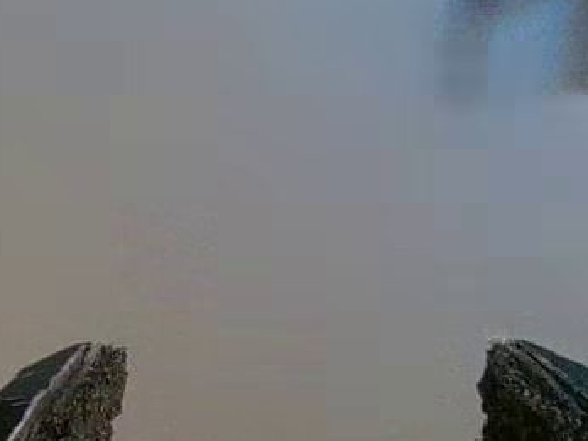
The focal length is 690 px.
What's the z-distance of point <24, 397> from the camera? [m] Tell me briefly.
From the viewpoint of this photo, point <24, 397> is 0.081 metres away.

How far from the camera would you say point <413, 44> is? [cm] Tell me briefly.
From the lens, point <413, 44> is about 44.0 centimetres away.

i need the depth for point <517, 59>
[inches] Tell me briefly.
In this image, the depth of point <517, 59> is roughly 17.1 inches.

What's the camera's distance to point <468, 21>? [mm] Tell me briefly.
The distance from the camera to point <468, 21> is 429 millimetres.

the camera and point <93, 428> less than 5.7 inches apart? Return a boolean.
True

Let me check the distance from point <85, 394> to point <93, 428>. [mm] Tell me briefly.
The straight-line distance between point <85, 394> and point <93, 428> is 8 millimetres.

